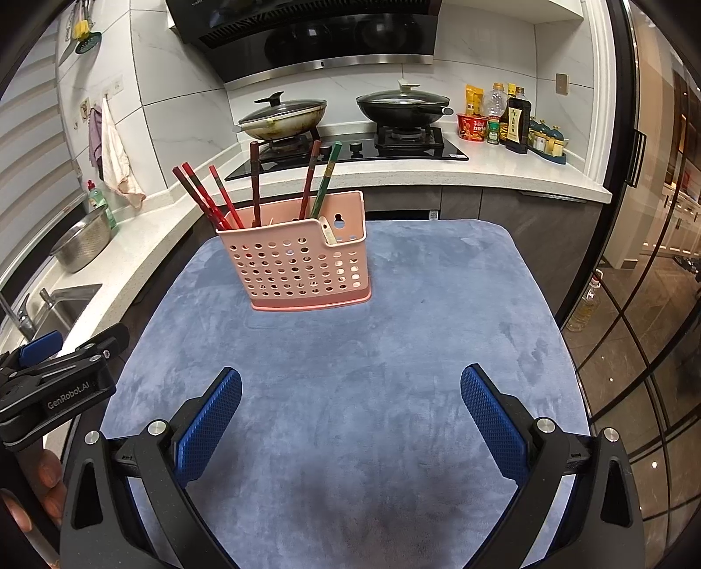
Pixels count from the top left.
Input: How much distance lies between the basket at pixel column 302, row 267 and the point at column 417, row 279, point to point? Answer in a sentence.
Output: A string stretched from the basket at pixel column 302, row 267 to the point at column 417, row 279 would measure 0.180 m.
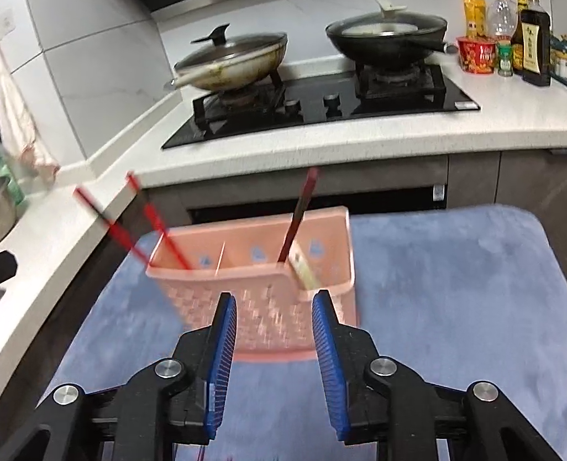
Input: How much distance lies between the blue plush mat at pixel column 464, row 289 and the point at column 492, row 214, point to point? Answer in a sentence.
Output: A string stretched from the blue plush mat at pixel column 464, row 289 to the point at column 492, row 214 would measure 0.160 m.
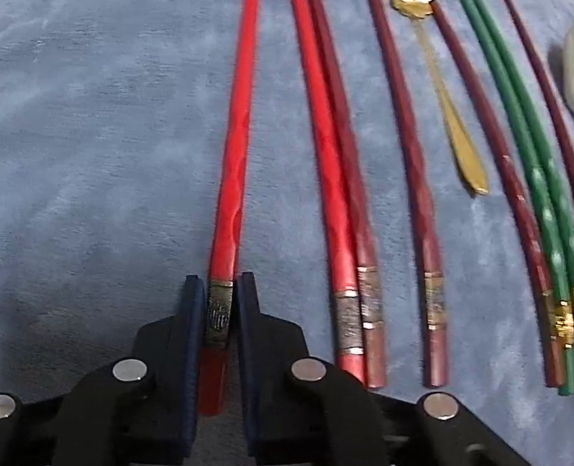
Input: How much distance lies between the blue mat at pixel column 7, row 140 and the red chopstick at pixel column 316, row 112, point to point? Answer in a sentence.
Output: A string stretched from the blue mat at pixel column 7, row 140 to the red chopstick at pixel column 316, row 112 would measure 0.113 m.
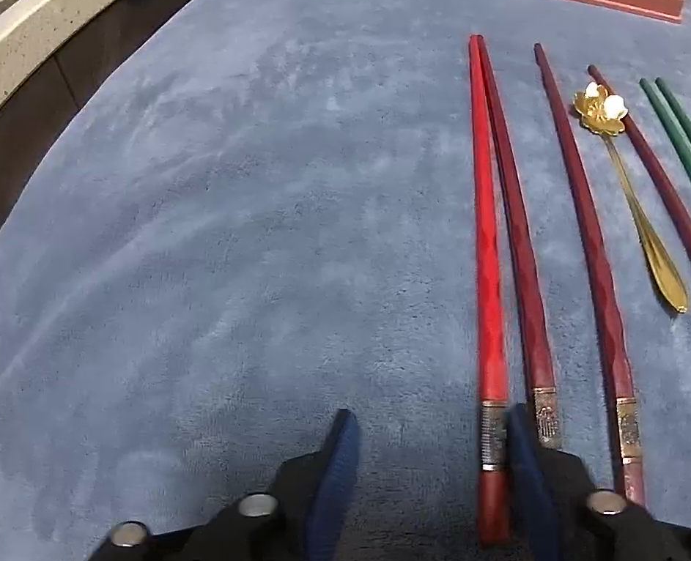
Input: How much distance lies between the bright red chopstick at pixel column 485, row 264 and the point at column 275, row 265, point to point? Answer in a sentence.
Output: A string stretched from the bright red chopstick at pixel column 485, row 264 to the point at column 275, row 265 would measure 0.070 m.
